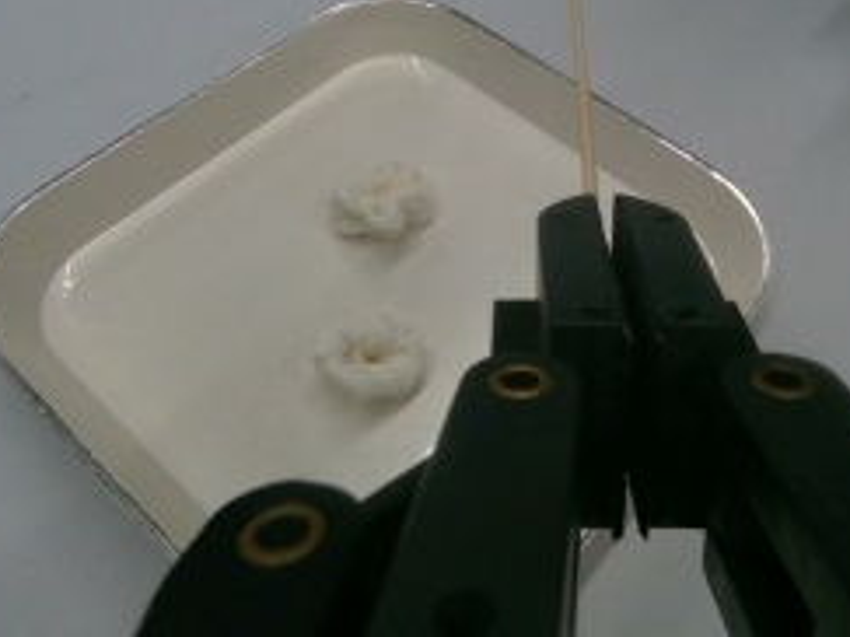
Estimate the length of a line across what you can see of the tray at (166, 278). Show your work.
Physical span ≈ 14.9 cm
Opposite edges: (64, 428), (571, 111)
Span in pixels = √((571 - 64)² + (428 - 111)²) = 598 px
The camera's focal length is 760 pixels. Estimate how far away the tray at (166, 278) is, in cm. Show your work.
Depth = focal length · physical span / span in pixels = 760 · 14.9 / 598 = 18.9 cm
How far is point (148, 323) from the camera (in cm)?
18.4
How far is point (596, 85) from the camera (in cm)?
24.9
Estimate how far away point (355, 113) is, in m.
0.229
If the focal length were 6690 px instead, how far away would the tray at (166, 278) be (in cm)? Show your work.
Depth = focal length · physical span / span in pixels = 6690 · 14.9 / 598 = 166.7 cm
